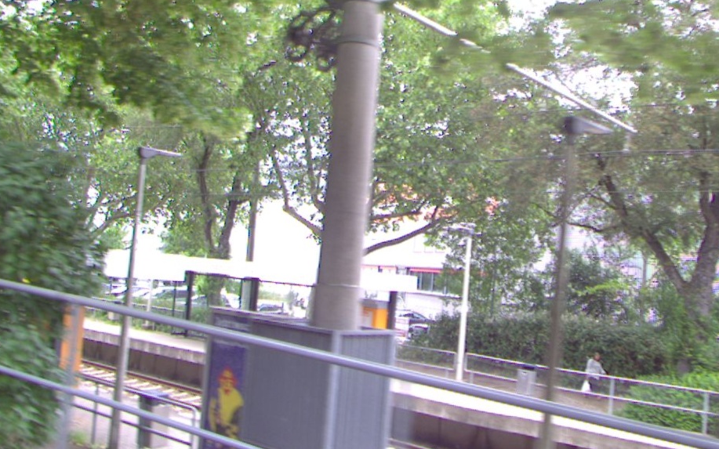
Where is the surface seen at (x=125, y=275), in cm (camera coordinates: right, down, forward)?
(-369, 79, 1256)

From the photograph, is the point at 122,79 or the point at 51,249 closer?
the point at 51,249

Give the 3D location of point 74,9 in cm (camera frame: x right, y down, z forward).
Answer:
(-229, -167, 653)

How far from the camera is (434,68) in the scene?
224 inches

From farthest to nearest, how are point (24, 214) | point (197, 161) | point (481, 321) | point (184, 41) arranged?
point (197, 161) > point (481, 321) > point (184, 41) > point (24, 214)

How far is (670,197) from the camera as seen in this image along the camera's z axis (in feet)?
71.9

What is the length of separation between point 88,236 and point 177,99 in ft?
6.26

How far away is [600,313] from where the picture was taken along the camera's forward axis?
3468cm

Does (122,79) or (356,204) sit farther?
(122,79)

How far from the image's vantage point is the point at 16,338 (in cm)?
561

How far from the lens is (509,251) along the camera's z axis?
35.8m

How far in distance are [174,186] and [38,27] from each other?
39.8 m

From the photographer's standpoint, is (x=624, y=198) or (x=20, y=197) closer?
(x=20, y=197)

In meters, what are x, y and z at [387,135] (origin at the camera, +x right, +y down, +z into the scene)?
(1.06, -3.01, 27.74)

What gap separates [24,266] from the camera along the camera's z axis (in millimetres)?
5686

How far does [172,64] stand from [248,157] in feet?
88.7

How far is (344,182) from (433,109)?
1756 centimetres

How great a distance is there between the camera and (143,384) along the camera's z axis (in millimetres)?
23613

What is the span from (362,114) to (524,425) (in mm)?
10018

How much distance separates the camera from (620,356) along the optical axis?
27.8m

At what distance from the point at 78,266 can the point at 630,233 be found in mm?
22564

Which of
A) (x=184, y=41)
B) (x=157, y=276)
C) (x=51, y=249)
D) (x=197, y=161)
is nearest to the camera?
(x=51, y=249)

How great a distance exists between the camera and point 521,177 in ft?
75.5
